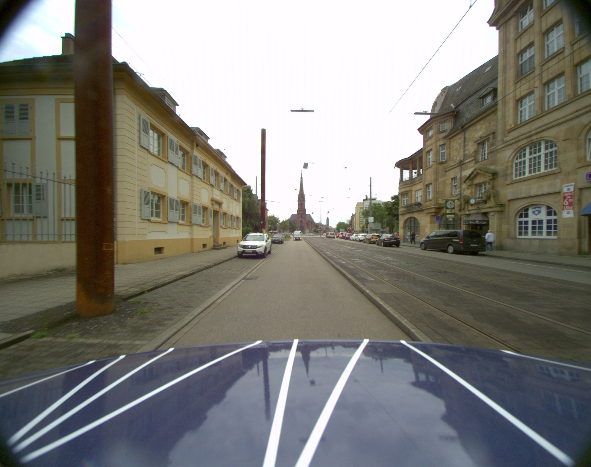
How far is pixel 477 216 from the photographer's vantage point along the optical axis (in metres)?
18.2

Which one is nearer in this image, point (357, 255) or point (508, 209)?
point (357, 255)

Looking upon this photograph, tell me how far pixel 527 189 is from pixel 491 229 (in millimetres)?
3745

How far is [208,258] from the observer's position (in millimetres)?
12122

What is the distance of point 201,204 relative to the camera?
14368mm

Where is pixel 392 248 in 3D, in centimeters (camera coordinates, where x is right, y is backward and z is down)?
(930, -2021, 127)

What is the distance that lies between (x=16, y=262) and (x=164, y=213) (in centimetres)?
549

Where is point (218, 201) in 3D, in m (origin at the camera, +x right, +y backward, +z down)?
(-6.35, -16.78, -2.81)

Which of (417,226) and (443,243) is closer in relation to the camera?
(443,243)

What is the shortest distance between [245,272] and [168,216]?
17.9 feet

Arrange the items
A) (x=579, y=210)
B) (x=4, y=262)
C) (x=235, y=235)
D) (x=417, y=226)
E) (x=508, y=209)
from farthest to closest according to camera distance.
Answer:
(x=417, y=226) → (x=235, y=235) → (x=508, y=209) → (x=579, y=210) → (x=4, y=262)

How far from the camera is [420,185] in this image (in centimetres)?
2802

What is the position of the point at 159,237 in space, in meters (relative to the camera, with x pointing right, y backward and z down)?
(-6.85, -10.34, 0.10)

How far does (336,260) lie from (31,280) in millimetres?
11182

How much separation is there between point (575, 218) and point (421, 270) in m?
12.0

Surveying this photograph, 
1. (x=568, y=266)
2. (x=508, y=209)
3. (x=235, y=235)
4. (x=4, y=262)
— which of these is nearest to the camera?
(x=4, y=262)

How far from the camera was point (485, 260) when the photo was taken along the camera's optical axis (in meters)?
12.5

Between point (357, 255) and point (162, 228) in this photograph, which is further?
point (357, 255)

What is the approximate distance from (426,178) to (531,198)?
455 inches

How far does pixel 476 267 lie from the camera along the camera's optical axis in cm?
912

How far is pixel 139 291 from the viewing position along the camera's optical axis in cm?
547

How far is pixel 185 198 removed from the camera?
12.7 metres

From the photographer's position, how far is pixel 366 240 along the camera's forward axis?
31.1 m
